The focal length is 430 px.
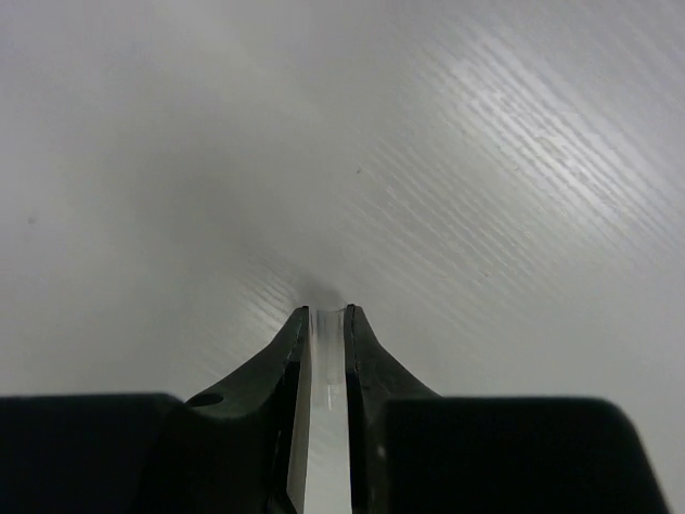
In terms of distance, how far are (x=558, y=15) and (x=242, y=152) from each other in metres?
0.113

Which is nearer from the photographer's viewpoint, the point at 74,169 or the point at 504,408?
the point at 504,408

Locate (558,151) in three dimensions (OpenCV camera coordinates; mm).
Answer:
(74, -36, 146)

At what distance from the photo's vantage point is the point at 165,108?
0.148 m

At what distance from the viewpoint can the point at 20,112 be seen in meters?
0.150

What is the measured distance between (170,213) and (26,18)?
0.076 m

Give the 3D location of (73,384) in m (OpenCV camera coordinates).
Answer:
(-0.114, 0.054, 0.179)

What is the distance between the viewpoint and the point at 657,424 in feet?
0.570

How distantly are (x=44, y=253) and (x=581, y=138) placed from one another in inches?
7.91

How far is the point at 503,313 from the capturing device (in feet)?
0.536

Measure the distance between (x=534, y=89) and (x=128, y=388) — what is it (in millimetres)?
193

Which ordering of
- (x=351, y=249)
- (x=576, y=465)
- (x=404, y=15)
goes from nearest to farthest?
1. (x=576, y=465)
2. (x=404, y=15)
3. (x=351, y=249)

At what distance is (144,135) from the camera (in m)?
0.150

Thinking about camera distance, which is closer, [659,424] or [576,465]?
[576,465]

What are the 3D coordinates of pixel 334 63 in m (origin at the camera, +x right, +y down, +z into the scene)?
(-0.003, -0.064, 0.142)

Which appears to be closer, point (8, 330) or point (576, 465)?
point (576, 465)

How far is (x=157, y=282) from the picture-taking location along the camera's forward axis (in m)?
0.166

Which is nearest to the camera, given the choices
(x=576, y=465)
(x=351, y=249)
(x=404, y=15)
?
(x=576, y=465)

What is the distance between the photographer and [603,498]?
0.028 m

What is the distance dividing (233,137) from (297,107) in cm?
2.5

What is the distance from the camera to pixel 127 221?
0.523 feet

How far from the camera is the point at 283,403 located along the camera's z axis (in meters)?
0.077

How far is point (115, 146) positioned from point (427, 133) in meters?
0.110
